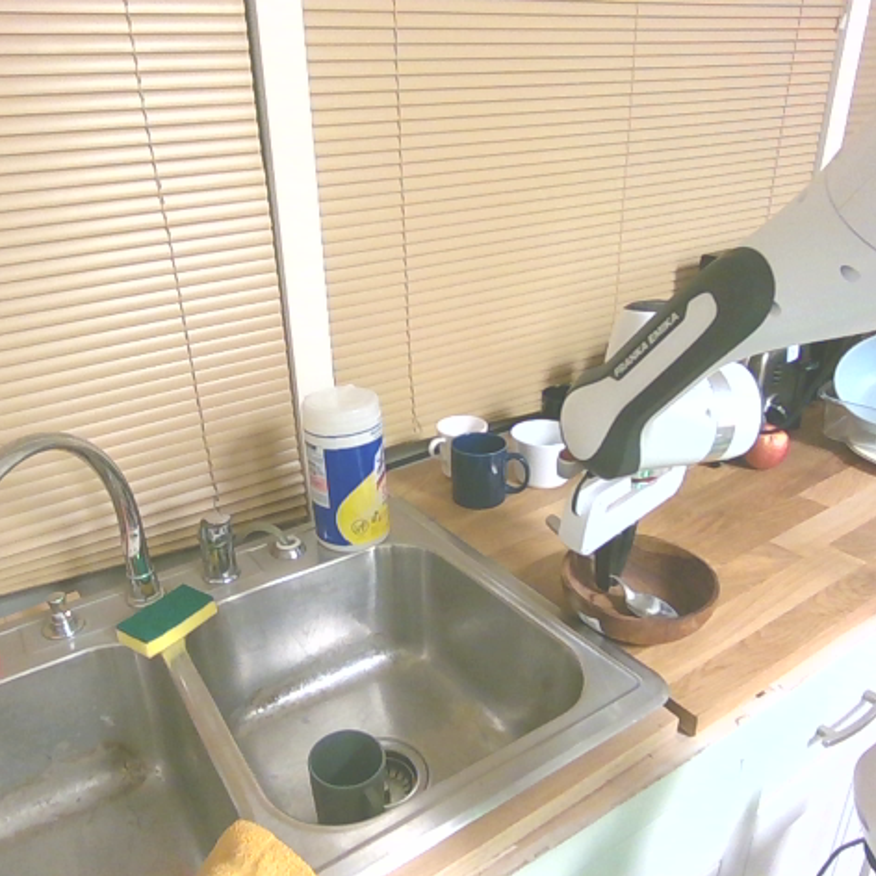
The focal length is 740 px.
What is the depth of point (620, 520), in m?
0.804
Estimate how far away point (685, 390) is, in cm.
56.5
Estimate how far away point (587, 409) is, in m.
0.642
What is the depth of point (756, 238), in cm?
50.5
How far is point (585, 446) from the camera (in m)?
0.648
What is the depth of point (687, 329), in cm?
53.8
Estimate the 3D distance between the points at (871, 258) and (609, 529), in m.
0.405
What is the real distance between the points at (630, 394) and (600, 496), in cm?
18.3
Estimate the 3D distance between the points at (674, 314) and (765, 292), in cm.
7.1
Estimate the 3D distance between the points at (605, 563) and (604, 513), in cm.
11.4
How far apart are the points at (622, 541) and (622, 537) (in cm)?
0.6
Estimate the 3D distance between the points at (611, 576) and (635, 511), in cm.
9.4
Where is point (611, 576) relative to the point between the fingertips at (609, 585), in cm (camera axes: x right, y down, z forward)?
-0.5, -1.5, -2.3
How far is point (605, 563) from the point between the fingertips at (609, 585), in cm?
4.3
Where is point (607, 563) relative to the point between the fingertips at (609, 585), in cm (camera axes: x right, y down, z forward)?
-1.2, -3.1, -2.9
